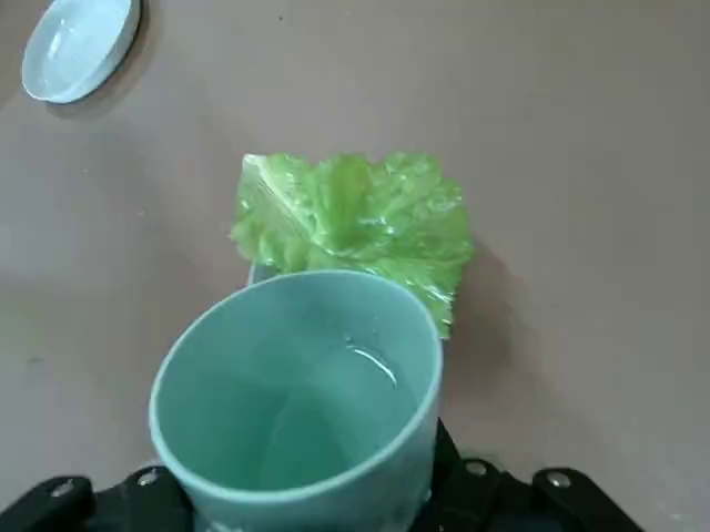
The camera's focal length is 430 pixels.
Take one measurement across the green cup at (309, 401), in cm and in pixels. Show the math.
Actual size: about 6.9 cm
Edge pixels: (150, 401), (436, 401)
Apparent size = 436 - 150 = 286 px
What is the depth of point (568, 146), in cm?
26.3
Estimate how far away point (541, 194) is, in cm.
26.1
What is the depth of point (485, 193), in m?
0.276
